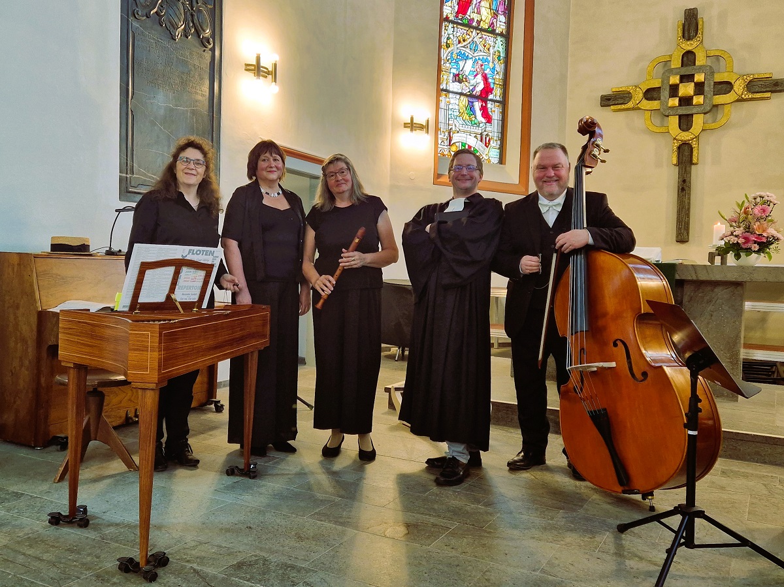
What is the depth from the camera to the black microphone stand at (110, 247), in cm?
411.3
